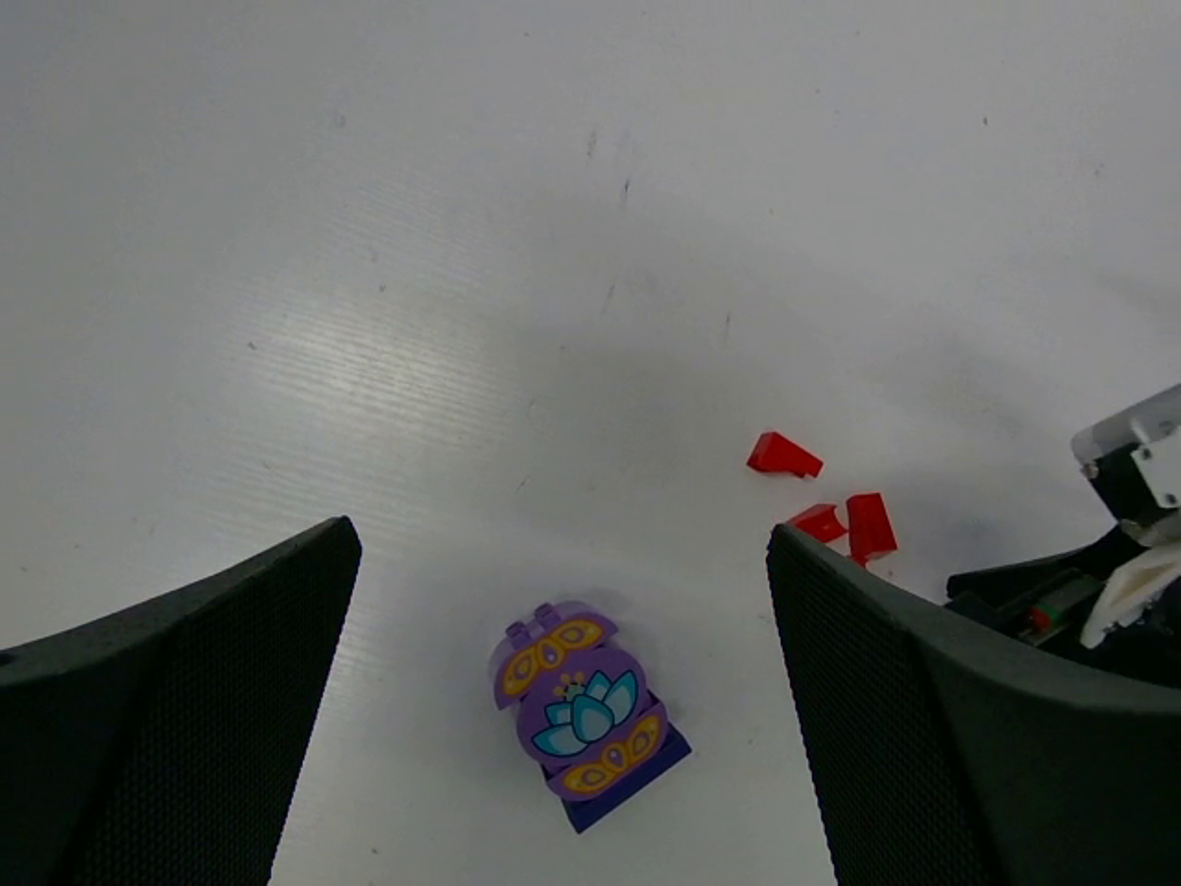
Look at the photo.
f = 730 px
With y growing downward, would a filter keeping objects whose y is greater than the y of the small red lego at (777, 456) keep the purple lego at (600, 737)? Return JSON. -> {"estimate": "yes"}
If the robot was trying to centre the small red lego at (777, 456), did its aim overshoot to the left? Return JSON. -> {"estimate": "yes"}
